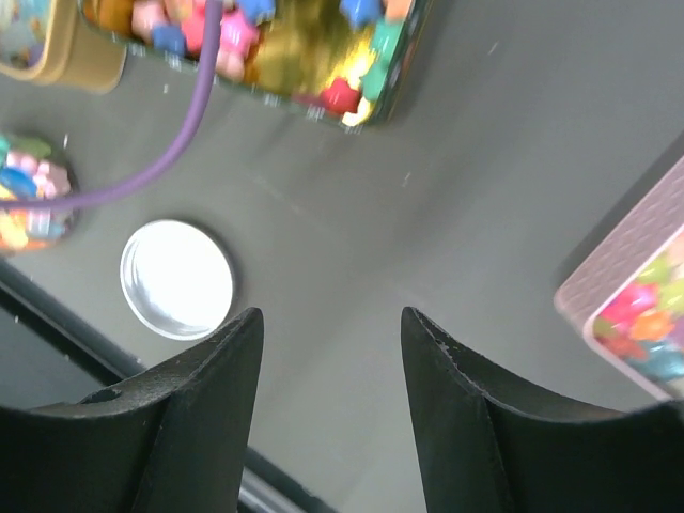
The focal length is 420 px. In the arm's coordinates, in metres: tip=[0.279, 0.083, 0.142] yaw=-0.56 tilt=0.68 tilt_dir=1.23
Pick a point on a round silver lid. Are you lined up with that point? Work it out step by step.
Round silver lid: pixel (176, 277)
Where the gripper would land, going straight down: (368, 249)
Gap right in the image ≈ -0.140 m
Gap up in the image ≈ -0.027 m
Image right, in the arm's axes = (cos(yaw), sin(yaw)) = (cos(-0.56), sin(-0.56)) = (0.847, -0.531)
Image up, in the arm's axes = (-sin(yaw), cos(yaw)) = (0.531, 0.847)
Move = gap right × image right + gap up × image up = -0.140 × (0.847, -0.531) + (-0.027) × (0.531, 0.847) = (-0.133, 0.051) m
Target = tip + move = (0.279, 0.083) + (-0.133, 0.051) = (0.146, 0.134) m
Distance to move = √((-0.133)² + 0.051²) = 0.142 m
Lined up (within 0.02 m)? 0.142 ≥ 0.02, so no
